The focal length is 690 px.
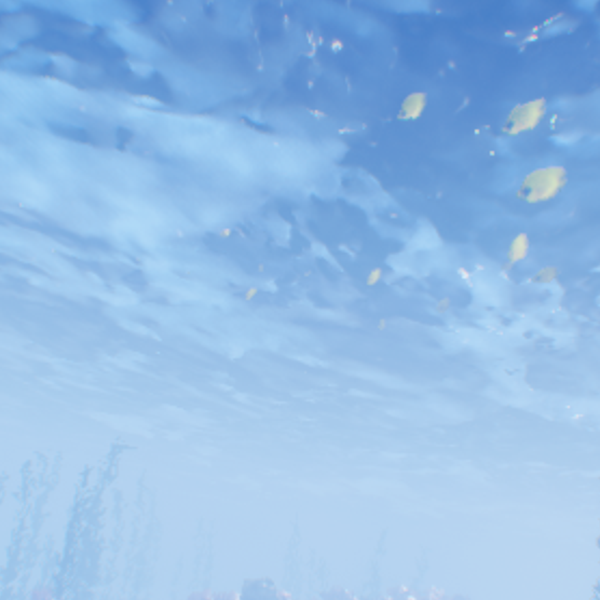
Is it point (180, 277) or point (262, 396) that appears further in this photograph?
point (262, 396)

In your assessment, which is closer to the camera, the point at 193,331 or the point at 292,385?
the point at 193,331

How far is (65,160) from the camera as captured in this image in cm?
1737

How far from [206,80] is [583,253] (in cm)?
1016

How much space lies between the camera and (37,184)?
18.7 metres

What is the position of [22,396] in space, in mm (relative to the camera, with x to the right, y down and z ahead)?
(-18637, 6651, 45634)

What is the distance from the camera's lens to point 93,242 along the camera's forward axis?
21.5 meters

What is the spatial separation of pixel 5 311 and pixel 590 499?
41667mm

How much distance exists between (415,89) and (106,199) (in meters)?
9.28

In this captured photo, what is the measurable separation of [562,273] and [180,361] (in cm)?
1878

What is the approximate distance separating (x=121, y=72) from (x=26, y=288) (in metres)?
14.5

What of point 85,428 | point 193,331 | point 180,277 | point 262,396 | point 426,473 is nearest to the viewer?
point 180,277

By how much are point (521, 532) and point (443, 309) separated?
204ft

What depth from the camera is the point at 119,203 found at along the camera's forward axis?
1897 cm

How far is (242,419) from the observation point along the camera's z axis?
138ft

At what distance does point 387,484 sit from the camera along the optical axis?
57228 millimetres

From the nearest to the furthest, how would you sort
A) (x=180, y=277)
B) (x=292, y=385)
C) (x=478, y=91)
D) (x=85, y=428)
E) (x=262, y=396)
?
(x=478, y=91)
(x=180, y=277)
(x=292, y=385)
(x=262, y=396)
(x=85, y=428)

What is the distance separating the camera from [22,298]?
1077 inches

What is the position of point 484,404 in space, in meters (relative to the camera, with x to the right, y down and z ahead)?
(8.37, 4.91, 31.14)

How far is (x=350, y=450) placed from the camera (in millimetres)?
45701

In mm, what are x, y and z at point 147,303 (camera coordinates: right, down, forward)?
(-5653, 262, 25662)

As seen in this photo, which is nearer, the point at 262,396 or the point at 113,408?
the point at 262,396

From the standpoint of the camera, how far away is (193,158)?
1644 centimetres
